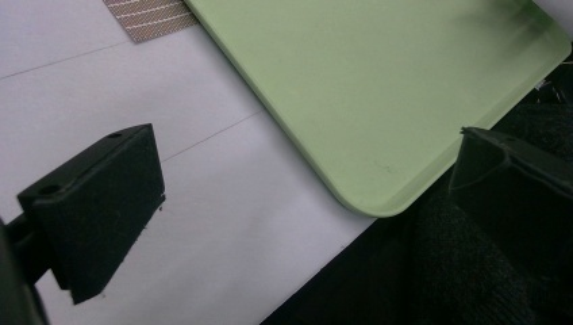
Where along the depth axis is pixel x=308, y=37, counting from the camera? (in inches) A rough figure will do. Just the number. 10
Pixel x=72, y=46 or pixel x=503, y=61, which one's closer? pixel x=72, y=46
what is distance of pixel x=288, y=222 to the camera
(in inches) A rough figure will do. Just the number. 7
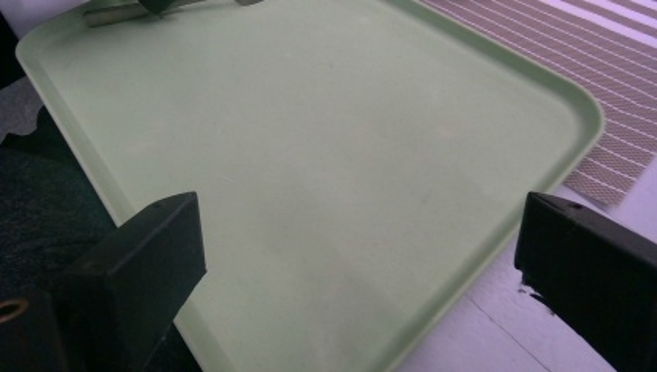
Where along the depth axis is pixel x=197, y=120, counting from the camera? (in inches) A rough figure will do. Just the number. 9
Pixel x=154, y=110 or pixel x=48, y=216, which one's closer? pixel x=48, y=216
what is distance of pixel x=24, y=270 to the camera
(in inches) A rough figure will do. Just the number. 6
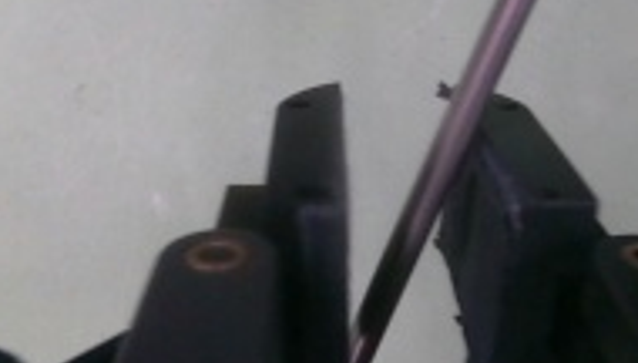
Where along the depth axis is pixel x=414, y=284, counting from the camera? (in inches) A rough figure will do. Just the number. 7
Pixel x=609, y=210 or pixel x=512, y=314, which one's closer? pixel x=512, y=314
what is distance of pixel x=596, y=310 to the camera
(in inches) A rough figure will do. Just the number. 3
